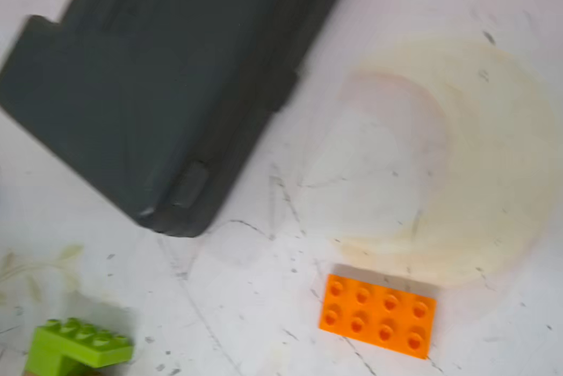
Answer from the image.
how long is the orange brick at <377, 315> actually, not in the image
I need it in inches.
2.5

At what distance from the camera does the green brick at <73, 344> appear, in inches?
9.6

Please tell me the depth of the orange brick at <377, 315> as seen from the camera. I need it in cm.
20.9

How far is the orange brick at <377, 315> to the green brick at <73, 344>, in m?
0.204

